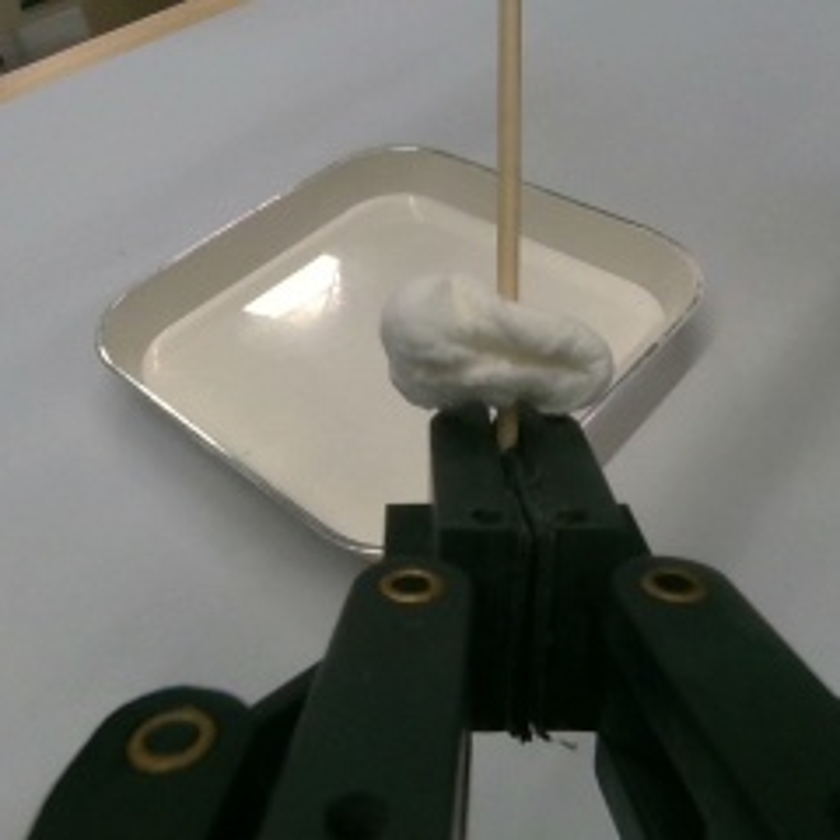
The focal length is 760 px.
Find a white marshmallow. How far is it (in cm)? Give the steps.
Location: (498, 355)
Edges: (495, 402), (498, 297)
Span in pixels = sqrt((498 - 495)^2 + (402 - 297)^2) = 105 px
Real span ≈ 1.4 cm
Distance from the camera = focal length * real span / span in pixels = 760 * 1.4 / 105 = 10.1 cm
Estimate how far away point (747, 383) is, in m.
0.227
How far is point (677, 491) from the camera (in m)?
0.203
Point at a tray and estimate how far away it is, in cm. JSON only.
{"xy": [243, 337], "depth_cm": 25.5}
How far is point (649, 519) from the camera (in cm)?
19.7
